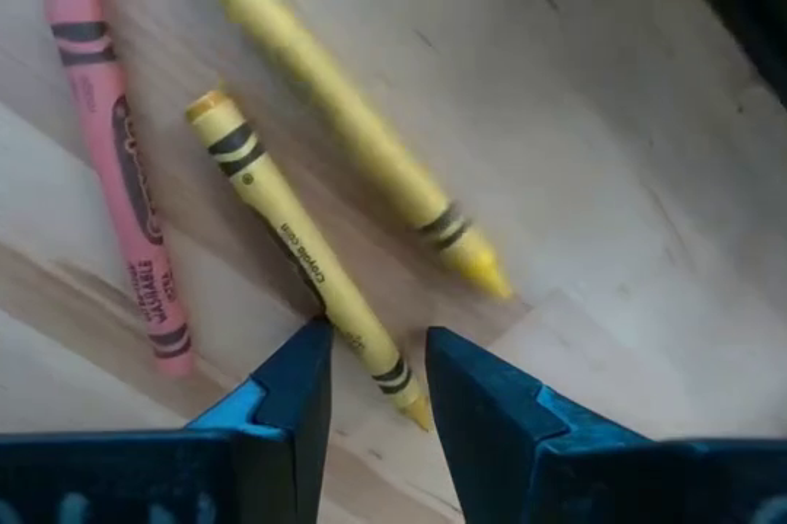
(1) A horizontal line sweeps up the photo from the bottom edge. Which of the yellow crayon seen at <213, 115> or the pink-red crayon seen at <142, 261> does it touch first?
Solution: the pink-red crayon
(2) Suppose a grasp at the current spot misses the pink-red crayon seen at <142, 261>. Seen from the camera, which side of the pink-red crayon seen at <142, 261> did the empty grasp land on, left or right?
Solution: right
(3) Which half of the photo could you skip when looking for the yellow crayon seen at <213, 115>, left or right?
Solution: right
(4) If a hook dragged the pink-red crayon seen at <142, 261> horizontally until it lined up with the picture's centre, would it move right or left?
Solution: right
